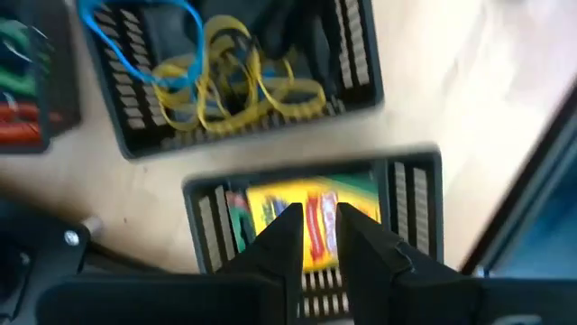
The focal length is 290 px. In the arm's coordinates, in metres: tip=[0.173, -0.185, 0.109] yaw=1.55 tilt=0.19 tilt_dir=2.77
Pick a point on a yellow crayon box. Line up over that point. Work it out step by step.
Yellow crayon box: pixel (311, 217)
Where the gripper would land: (296, 168)
Gap right in the picture ≈ 0.013 m
Gap up in the picture ≈ -0.039 m
Picture right, in the arm's axes = (cos(yaw), sin(yaw)) = (cos(1.55), sin(1.55)) = (0.021, 1.000)
Picture up, in the arm's axes = (-sin(yaw), cos(yaw)) = (-1.000, 0.021)
Move = gap right × picture right + gap up × picture up = 0.013 × (0.021, 1.000) + (-0.039) × (-1.000, 0.021) = (0.039, 0.012) m
Goal = tip + move = (0.173, -0.185) + (0.039, 0.012) = (0.212, -0.173) m
Distance to move = √(0.039² + 0.012²) = 0.041 m
Lined up to begin with (within 0.02 m)? 0.041 ≥ 0.02, so no
